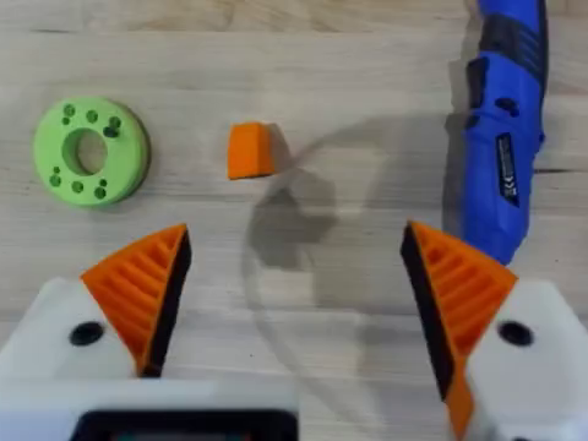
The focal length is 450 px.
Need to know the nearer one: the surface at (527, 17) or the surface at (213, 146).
It's the surface at (527, 17).
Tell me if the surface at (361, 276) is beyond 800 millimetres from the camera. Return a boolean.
false
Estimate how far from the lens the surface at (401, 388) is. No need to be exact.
Around 379 millimetres.
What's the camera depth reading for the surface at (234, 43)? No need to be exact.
357 millimetres or so.
